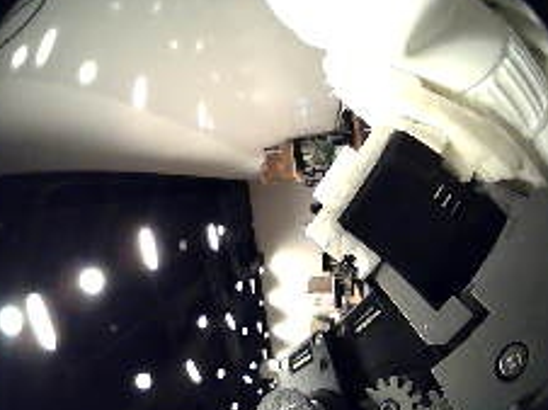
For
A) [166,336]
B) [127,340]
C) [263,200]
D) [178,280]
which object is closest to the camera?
[127,340]

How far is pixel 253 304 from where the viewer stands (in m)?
6.14

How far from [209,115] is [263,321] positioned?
7370 mm

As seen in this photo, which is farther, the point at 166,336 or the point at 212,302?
the point at 212,302

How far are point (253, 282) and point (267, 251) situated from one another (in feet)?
4.26

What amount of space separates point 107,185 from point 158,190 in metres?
1.16

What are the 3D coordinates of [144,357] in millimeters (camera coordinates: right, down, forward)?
(-2391, 2740, 2185)

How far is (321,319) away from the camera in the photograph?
5.39m

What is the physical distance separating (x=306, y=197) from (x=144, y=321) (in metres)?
5.71

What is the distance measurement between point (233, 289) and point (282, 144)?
4633 millimetres

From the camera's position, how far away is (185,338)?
3178 millimetres

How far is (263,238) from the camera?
22.890ft

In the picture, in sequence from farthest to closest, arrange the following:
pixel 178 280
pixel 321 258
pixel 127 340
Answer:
1. pixel 321 258
2. pixel 178 280
3. pixel 127 340

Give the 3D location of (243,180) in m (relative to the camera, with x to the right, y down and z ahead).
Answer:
(-1.171, -0.951, 7.105)

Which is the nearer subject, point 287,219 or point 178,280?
point 178,280

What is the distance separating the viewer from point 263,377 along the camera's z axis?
562.9cm

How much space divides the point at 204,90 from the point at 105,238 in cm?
297.3

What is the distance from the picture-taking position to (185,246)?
363.0 cm

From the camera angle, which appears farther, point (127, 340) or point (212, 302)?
point (212, 302)

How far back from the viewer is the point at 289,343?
20.074ft

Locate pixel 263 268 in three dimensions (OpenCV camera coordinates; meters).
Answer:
(-0.421, 2.434, 6.871)

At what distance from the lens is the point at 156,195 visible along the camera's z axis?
11.586 ft

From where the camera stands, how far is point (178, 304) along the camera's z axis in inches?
131.39
